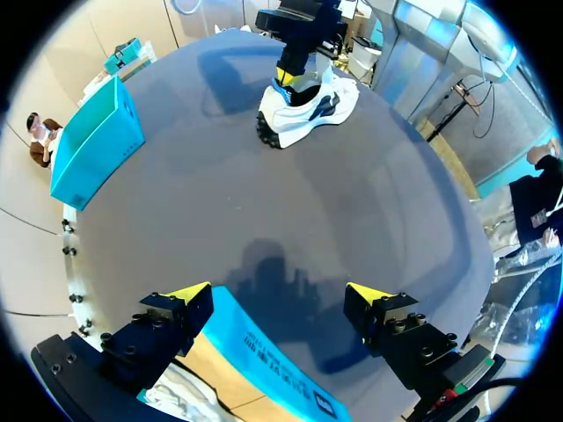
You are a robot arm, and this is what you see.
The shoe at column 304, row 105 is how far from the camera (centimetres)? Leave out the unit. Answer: 28.8
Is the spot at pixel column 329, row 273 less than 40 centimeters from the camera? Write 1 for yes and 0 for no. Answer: 1
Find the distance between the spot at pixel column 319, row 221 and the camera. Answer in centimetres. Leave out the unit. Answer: 31.9
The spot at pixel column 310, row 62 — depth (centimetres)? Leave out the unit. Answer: 47.6
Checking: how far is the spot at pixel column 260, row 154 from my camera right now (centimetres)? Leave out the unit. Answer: 35.5
